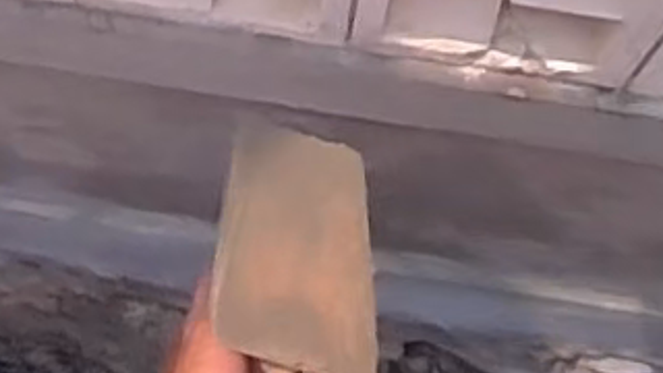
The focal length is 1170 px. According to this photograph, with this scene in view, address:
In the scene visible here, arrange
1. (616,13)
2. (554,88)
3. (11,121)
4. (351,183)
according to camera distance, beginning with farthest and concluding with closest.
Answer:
(11,121) → (554,88) → (616,13) → (351,183)

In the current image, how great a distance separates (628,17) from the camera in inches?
29.85

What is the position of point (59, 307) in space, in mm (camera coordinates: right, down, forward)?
(-433, 193, 1843)

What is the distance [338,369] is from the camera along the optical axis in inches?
22.12

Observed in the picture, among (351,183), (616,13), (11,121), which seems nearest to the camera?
(351,183)

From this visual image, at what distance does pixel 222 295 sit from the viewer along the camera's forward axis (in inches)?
21.93

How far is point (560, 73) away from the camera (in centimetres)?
83.0

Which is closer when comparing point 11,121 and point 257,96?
point 257,96

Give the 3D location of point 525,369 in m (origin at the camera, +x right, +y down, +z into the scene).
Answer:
(0.266, 0.251, 1.626)

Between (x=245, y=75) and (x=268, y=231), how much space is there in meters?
0.316

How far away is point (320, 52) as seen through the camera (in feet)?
2.772

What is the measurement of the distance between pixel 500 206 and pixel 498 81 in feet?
1.066

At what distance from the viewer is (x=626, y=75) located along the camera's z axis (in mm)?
815

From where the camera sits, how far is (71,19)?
0.840 m

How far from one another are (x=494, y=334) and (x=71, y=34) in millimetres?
844

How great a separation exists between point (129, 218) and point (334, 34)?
59.8 centimetres

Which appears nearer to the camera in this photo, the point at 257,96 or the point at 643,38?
the point at 643,38

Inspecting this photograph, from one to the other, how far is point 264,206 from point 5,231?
3.052 feet

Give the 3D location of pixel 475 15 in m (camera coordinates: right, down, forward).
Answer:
(0.098, -0.117, 0.797)

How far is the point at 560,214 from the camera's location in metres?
1.148

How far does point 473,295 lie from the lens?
1.442 metres

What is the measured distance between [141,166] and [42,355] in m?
0.768

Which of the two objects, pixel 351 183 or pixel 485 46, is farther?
pixel 485 46
